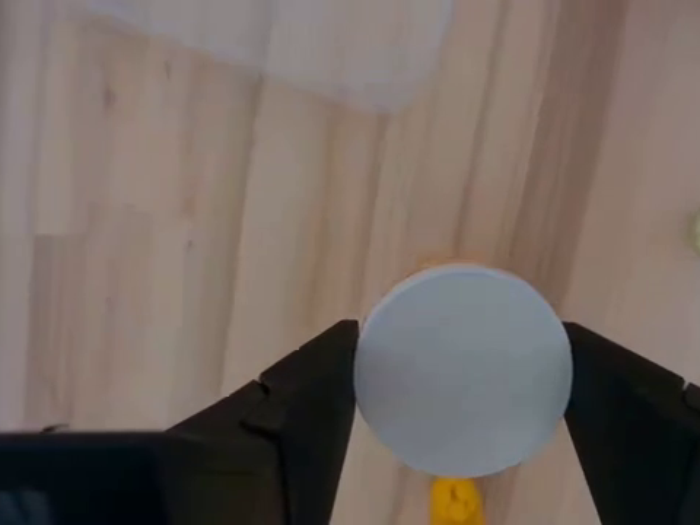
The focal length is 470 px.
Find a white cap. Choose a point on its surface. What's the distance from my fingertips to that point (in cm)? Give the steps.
Where the fingertips would meet: at (463, 349), depth ≈ 11.0 cm
White cap: at (463, 363), depth ≈ 8.7 cm
Forward = object depth - fingertip depth = 8.7 - 11.0 = -2.3 cm
Right of the fingertips ≈ -0.2 cm
Down from the fingertips ≈ -0.1 cm
Total distance = √(forward² + right² + down²) = √((-2.3)² + (-0.2)² + (-0.1)²) = 2.3 cm
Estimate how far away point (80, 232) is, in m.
0.201
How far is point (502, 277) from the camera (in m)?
0.085
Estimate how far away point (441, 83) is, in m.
0.188
